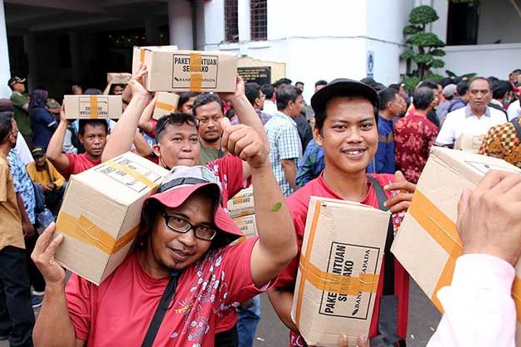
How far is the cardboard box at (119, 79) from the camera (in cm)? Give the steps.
Opposite edges: (106, 77), (131, 77)
Real span ~ 36.9 cm
Apparent span = 131 - 106 = 25 px
Focal length ~ 490 px
Distance from the camera = focal length * real span / apparent span = 490 * 36.9 / 25 = 723.2 cm
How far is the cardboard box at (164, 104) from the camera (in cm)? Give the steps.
Opposite edges: (158, 92), (158, 119)
Real span ~ 26.5 cm
Apparent span = 119 - 92 = 27 px
Distance from the camera = focal length * real span / apparent span = 490 * 26.5 / 27 = 480.9 cm
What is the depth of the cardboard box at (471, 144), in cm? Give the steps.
Opposite edges: (454, 143), (481, 143)
Real span ~ 29.1 cm
Apparent span = 481 - 454 = 27 px
Distance from the camera = focal length * real span / apparent span = 490 * 29.1 / 27 = 528.1 cm
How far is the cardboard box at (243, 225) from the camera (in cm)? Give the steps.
Opposite edges: (244, 215), (248, 237)
Real span ~ 14.9 cm
Apparent span = sqrt((248 - 244)**2 + (237 - 215)**2) = 22 px
Distance from the camera = focal length * real span / apparent span = 490 * 14.9 / 22 = 331.9 cm
